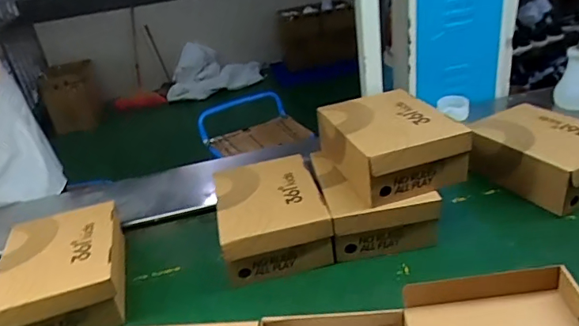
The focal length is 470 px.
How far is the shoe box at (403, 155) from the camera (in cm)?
100.6
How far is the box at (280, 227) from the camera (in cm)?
102.3
